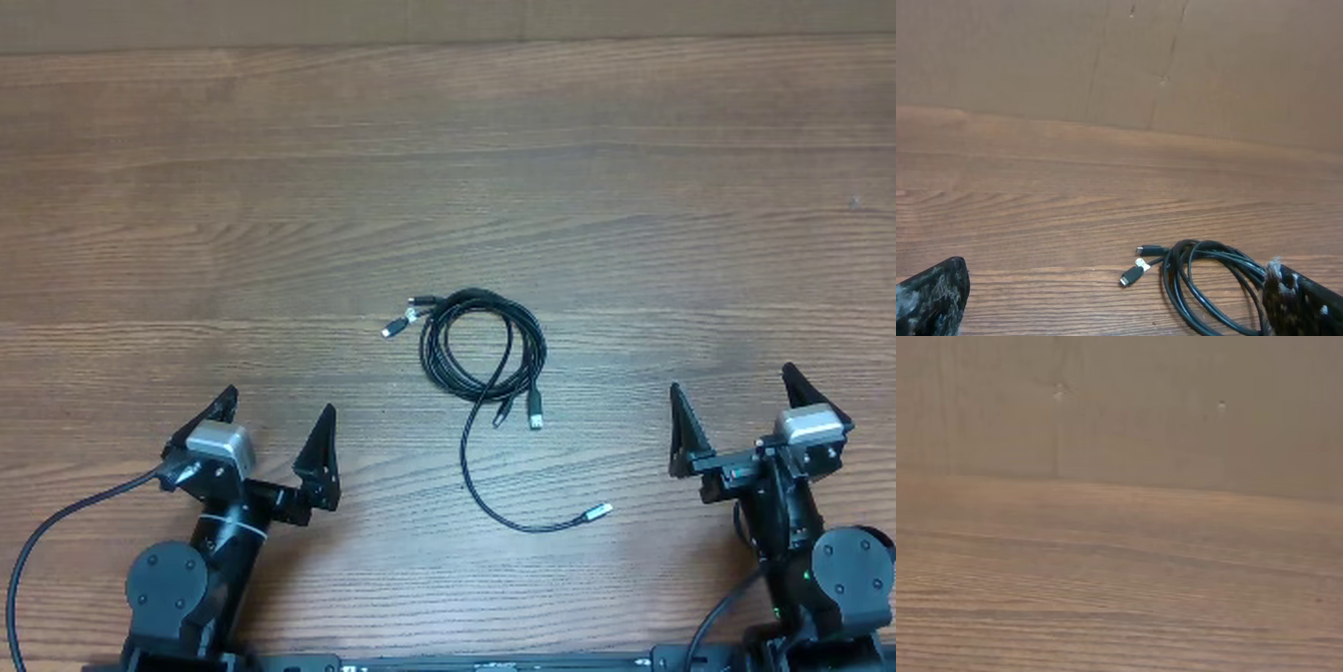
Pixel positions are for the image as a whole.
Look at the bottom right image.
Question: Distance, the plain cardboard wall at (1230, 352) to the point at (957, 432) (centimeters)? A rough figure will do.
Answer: My estimate is 35 cm.

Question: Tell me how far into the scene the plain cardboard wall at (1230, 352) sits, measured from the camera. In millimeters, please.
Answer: Roughly 567 mm.

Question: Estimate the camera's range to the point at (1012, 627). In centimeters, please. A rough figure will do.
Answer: Roughly 39 cm from the viewpoint.

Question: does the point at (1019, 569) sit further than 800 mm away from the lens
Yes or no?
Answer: no

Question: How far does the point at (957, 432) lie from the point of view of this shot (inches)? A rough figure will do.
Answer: The depth is 26 in.

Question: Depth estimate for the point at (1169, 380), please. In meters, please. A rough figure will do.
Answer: The depth is 0.59 m.

